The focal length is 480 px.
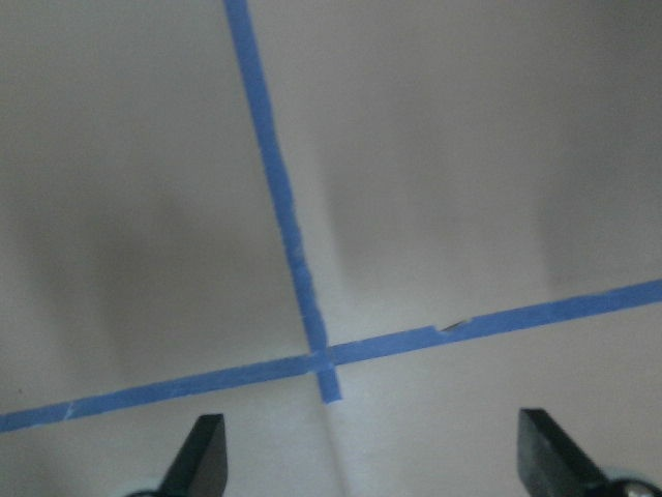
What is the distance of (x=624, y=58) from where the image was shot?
19.2 centimetres

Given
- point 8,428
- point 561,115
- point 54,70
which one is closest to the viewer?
point 561,115

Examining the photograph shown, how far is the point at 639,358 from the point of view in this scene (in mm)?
212

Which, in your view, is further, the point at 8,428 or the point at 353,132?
the point at 8,428

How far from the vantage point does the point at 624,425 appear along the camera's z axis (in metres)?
0.218

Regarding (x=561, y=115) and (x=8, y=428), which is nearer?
(x=561, y=115)

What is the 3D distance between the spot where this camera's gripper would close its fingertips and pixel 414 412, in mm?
77

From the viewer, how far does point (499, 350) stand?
219 mm

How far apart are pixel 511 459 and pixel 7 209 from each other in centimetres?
27.3

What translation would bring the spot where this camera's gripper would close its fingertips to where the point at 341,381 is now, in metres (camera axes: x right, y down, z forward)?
(-0.008, 0.006, 0.071)

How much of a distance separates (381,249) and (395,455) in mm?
102

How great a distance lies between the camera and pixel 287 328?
0.754 feet

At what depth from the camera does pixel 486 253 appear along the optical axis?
0.212 meters

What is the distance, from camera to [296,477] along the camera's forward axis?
24.4 cm

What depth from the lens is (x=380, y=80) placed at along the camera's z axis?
204mm

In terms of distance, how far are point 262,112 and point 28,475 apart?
23.7 cm

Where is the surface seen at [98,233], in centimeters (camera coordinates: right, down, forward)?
(-11.4, -0.7, 23.3)

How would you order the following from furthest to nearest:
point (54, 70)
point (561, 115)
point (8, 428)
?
1. point (8, 428)
2. point (54, 70)
3. point (561, 115)

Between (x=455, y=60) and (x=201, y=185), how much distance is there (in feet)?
0.407

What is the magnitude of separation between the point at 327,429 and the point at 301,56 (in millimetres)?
174

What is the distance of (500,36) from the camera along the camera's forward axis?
0.643ft

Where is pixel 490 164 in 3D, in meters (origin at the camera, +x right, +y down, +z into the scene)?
(0.067, -0.036, 0.205)

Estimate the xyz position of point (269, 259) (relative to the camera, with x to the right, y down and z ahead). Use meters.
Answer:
(-0.030, 0.005, 0.225)

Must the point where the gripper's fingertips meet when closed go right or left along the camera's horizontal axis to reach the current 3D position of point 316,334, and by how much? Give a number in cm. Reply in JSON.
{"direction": "left", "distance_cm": 2.0}

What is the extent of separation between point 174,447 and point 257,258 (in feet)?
0.367

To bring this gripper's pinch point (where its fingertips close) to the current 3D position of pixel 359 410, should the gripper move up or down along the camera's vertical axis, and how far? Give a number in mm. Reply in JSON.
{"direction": "down", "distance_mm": 21}

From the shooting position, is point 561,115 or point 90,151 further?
point 90,151
